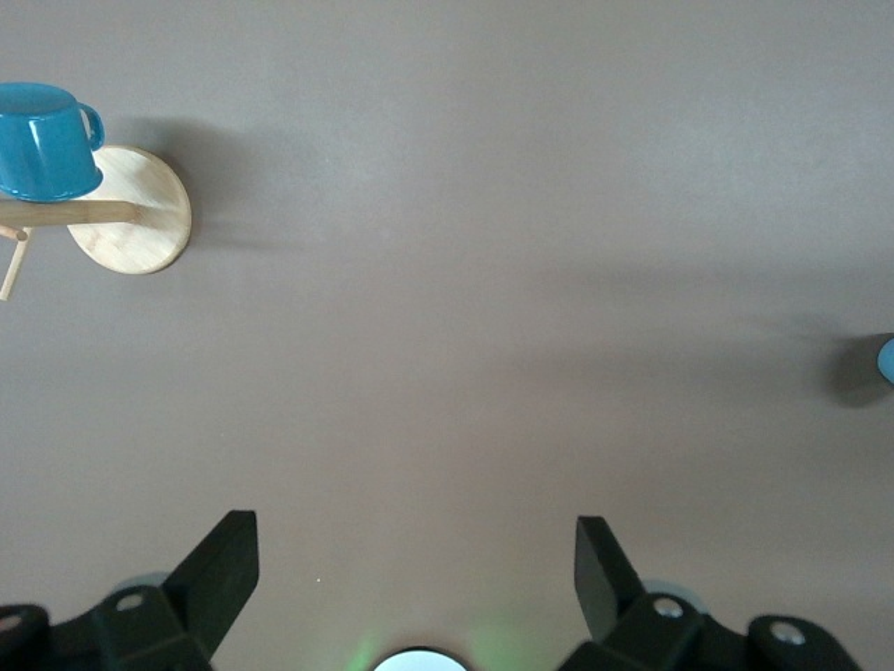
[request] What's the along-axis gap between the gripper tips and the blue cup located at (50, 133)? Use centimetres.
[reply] 26cm
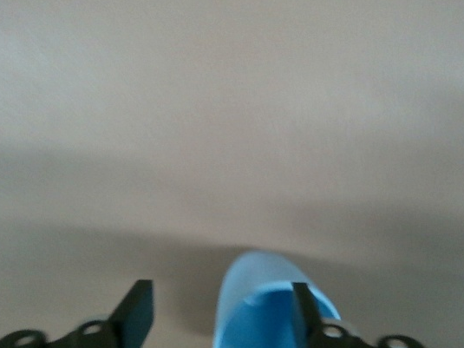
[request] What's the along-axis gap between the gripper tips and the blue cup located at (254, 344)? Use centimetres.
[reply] 7cm
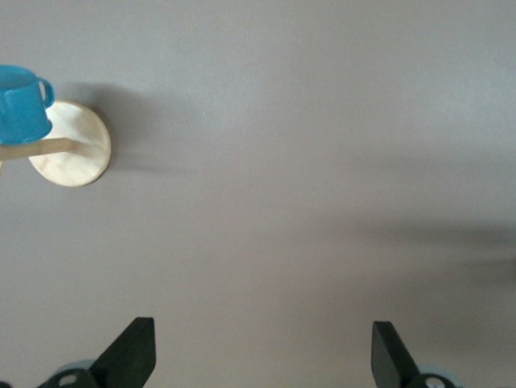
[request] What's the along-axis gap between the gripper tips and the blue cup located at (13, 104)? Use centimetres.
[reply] 26cm
